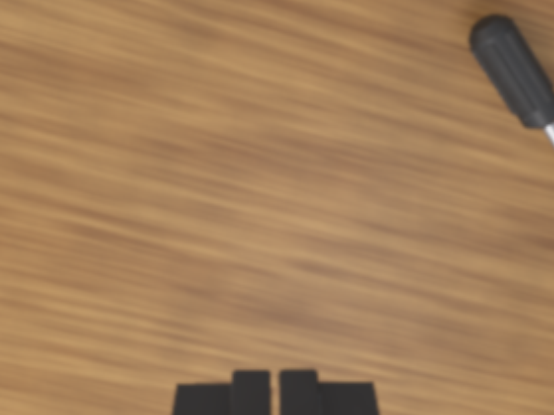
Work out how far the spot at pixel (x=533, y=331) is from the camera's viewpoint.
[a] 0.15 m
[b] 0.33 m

b

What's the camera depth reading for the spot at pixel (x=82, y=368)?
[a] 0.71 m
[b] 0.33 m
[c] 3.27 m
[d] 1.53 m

b

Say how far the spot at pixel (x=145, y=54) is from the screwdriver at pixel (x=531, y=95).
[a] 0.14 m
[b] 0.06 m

a

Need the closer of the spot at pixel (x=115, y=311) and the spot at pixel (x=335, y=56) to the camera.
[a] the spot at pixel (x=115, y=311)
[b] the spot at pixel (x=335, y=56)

b

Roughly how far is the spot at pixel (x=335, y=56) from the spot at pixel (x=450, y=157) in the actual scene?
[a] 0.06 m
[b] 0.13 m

a

